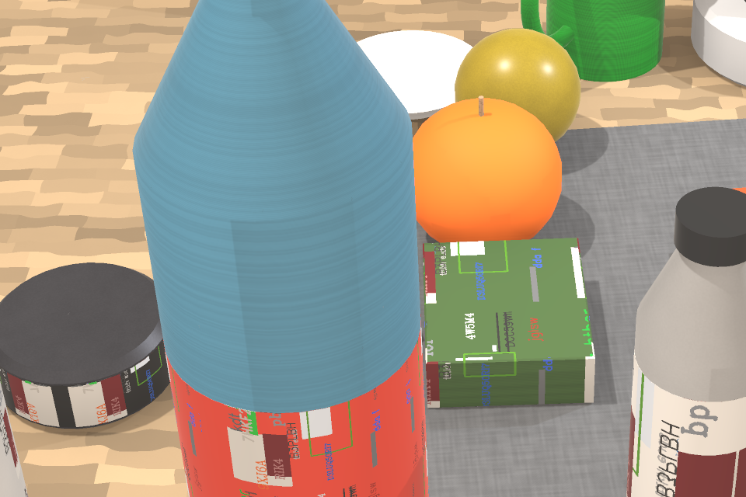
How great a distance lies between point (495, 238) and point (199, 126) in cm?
34.3

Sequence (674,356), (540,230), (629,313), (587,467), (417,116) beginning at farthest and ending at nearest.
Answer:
(417,116)
(540,230)
(629,313)
(587,467)
(674,356)

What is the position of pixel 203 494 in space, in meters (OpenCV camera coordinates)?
(-0.059, 0.085, 0.609)

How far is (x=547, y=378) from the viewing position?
2.541 feet

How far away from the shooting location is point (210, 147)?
1.690 feet

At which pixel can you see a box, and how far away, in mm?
(507, 324), 787 mm

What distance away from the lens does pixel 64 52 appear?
105.1cm

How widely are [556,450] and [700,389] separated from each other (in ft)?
0.449

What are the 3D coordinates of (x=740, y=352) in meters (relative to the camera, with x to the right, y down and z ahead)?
(0.132, 0.037, 0.628)

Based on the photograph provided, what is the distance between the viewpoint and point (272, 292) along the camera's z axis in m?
0.532

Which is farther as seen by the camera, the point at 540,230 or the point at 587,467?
the point at 540,230

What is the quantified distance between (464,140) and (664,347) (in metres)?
0.223

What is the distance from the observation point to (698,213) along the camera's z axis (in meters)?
0.619

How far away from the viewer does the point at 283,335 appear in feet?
1.781

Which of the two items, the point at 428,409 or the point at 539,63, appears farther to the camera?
the point at 539,63

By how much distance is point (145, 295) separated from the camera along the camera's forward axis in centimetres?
80.9

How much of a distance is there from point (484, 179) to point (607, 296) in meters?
0.084

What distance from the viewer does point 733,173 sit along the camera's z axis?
0.916 metres
